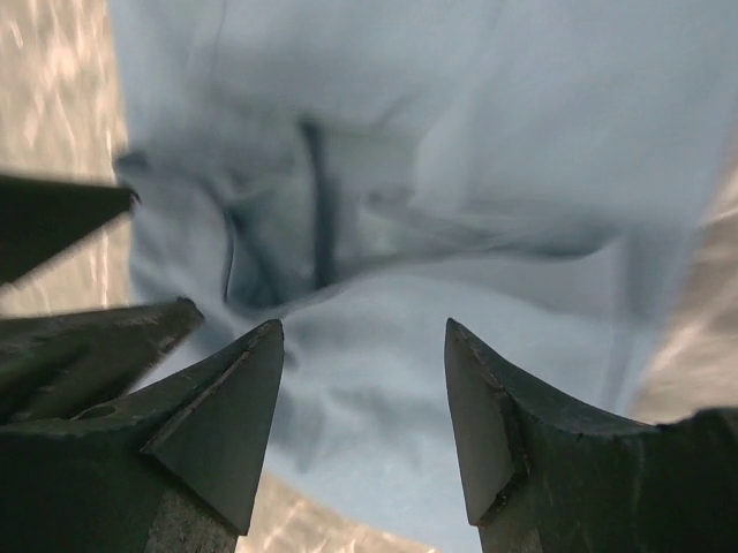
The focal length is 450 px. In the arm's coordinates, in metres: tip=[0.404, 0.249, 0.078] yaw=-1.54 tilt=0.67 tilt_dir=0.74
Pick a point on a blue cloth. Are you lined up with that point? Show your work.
Blue cloth: pixel (358, 172)
Going straight down, the gripper lands at: (429, 271)
Gap right in the picture ≈ -0.035 m
Gap up in the picture ≈ 0.040 m
Picture right, in the arm's axes = (cos(yaw), sin(yaw)) = (cos(-1.54), sin(-1.54)) = (0.031, -1.000)
Picture up, in the arm's axes = (-sin(yaw), cos(yaw)) = (1.000, 0.031)
Move = gap right × picture right + gap up × picture up = -0.035 × (0.031, -1.000) + 0.040 × (1.000, 0.031) = (0.039, 0.036) m
New position = tip + move = (0.404, 0.249) + (0.039, 0.036) = (0.443, 0.285) m
Distance to move = √(0.039² + 0.036²) = 0.053 m
Lined up (within 0.02 m)? 0.053 ≥ 0.02, so no
